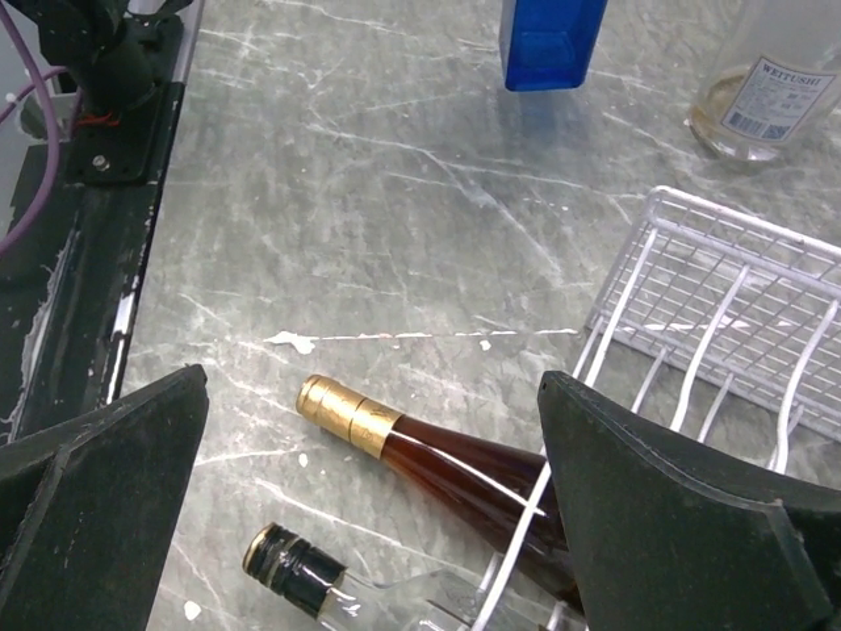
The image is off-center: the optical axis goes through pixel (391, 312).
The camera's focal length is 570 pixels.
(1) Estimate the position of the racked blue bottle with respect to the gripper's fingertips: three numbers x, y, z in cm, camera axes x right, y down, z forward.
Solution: (11.6, -21.8, 24.6)
